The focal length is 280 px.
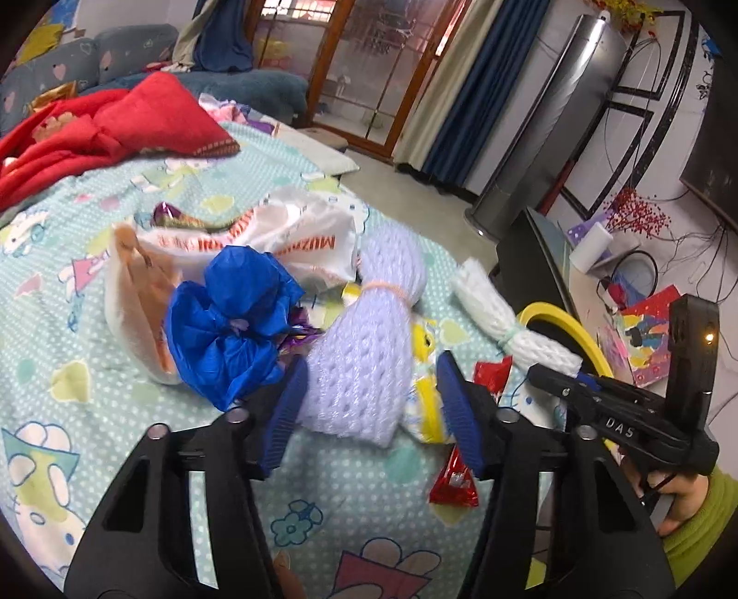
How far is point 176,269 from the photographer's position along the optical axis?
0.340 ft

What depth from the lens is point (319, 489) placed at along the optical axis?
0.116 meters

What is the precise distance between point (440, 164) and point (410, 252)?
6.156ft

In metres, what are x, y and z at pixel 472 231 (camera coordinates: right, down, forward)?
(0.666, -0.400, 1.713)

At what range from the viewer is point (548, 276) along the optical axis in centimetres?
81.1

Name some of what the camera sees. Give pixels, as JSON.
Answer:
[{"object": "lilac foam net", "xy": [365, 369]}]

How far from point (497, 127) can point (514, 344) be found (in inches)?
78.56

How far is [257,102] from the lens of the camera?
1241 mm

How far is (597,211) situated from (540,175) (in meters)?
0.458

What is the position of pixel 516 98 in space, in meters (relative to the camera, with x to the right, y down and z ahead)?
(1.012, -1.335, 1.405)

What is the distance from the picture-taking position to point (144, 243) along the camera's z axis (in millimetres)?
86

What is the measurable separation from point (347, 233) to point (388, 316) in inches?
3.11

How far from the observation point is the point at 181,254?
0.359 ft

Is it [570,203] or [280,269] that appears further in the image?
[570,203]

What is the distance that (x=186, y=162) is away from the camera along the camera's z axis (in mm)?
267

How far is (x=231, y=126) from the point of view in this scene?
0.342 m

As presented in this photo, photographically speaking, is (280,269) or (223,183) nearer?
(280,269)

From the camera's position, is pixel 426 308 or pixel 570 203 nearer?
pixel 426 308
